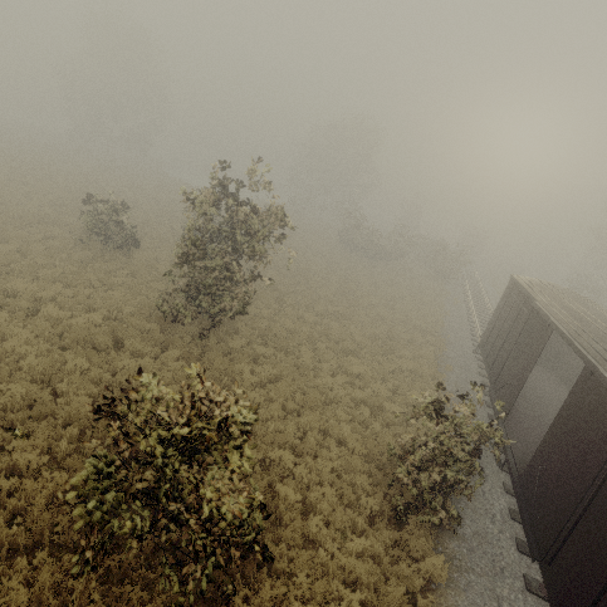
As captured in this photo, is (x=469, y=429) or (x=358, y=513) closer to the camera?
(x=469, y=429)

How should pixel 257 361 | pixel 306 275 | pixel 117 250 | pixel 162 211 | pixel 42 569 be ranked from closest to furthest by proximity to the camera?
pixel 42 569 → pixel 257 361 → pixel 117 250 → pixel 306 275 → pixel 162 211

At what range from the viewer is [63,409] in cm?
1014

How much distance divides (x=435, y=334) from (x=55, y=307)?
19.9m

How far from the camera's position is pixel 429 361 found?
67.1 feet

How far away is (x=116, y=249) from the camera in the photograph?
20229 mm

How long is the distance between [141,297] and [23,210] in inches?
466

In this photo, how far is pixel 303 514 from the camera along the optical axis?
9.96 meters

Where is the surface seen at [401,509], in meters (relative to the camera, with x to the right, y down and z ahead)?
(2.25, 4.80, 10.22)

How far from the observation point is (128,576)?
7.22 meters

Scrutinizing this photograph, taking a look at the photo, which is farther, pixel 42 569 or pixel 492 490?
pixel 492 490

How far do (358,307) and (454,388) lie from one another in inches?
329

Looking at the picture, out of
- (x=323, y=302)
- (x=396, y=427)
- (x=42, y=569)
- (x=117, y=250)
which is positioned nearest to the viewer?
(x=42, y=569)

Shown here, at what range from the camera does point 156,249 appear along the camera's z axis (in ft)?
75.0

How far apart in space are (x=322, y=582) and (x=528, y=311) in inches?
451

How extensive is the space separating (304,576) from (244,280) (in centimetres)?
931

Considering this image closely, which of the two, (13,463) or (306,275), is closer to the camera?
(13,463)

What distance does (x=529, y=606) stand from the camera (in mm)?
9076

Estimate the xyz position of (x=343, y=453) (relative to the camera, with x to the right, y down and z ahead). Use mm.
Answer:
(1034, 3986, 11443)

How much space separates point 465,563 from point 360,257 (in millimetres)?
32152
